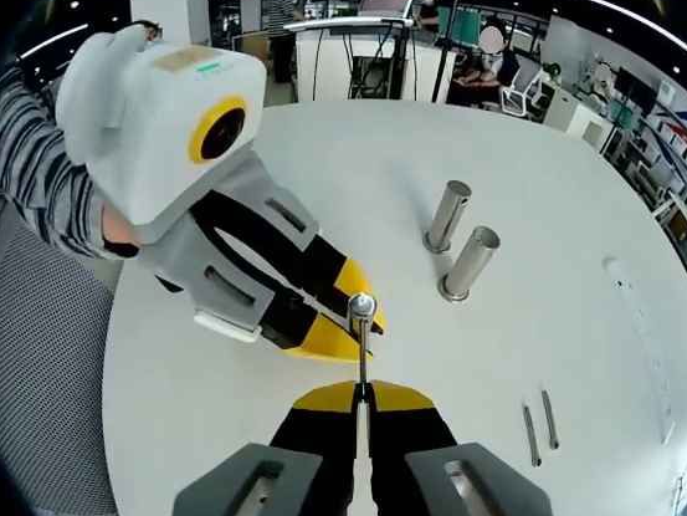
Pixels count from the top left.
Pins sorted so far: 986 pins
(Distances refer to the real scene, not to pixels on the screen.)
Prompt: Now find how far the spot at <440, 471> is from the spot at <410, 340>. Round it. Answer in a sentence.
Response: Between the spot at <410, 340> and the spot at <440, 471>, the distance is 5 inches.

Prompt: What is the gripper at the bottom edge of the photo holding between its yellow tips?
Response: A thin metal pin

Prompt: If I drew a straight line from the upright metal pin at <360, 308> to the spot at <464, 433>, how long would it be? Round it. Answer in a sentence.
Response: The upright metal pin at <360, 308> and the spot at <464, 433> are 5 inches apart.

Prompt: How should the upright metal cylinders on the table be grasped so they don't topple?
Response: Grip gently around the sides

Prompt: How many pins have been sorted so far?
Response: So far, 986 pins have been sorted.

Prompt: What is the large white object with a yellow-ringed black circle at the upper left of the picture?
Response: Another hand-held gripper device

